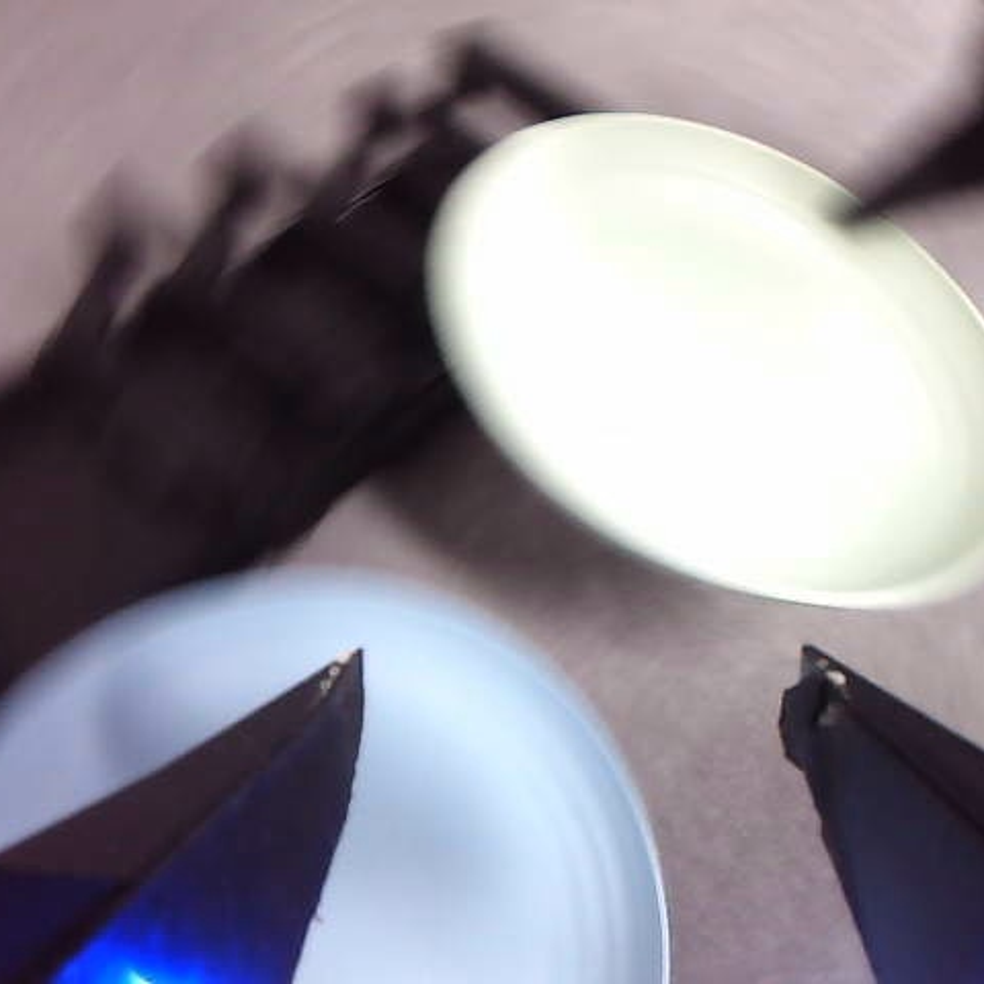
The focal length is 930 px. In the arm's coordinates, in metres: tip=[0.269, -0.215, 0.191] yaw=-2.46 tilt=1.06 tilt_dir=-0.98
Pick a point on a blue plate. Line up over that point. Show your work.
Blue plate: pixel (482, 821)
Where the gripper would land: (492, 981)
Gap right in the picture: about -0.005 m
Gap up in the picture: about 0.046 m
Picture right, in the arm's axes = (cos(yaw), sin(yaw)) = (cos(-2.46), sin(-2.46)) = (-0.777, -0.630)
Picture up, in the arm's axes = (-sin(yaw), cos(yaw)) = (0.630, -0.777)
Move = gap right * picture right + gap up * picture up = -0.005 * (-0.777, -0.630) + 0.046 * (0.630, -0.777) = (0.033, -0.033) m
Target = tip + move = (0.269, -0.215) + (0.033, -0.033) = (0.302, -0.248) m
Distance to move = sqrt(0.033^2 + (-0.033)^2) = 0.047 m
Lined up before moving (within 0.02 m)? 0.047 >= 0.02, so no
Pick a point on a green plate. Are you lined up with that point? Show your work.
Green plate: pixel (730, 357)
Where the gripper would land: (492, 981)
Gap right in the picture: about 0.072 m
Gap up in the picture: about 0.194 m
Picture right, in the arm's axes = (cos(yaw), sin(yaw)) = (cos(-2.46), sin(-2.46)) = (-0.777, -0.630)
Picture up, in the arm's axes = (-sin(yaw), cos(yaw)) = (0.630, -0.777)
Move = gap right * picture right + gap up * picture up = 0.072 * (-0.777, -0.630) + 0.194 * (0.630, -0.777) = (0.066, -0.196) m
Target = tip + move = (0.269, -0.215) + (0.066, -0.196) = (0.335, -0.411) m
Distance to move = sqrt(0.066^2 + (-0.196)^2) = 0.207 m
Lined up (within 0.02 m)? 0.207 >= 0.02, so no
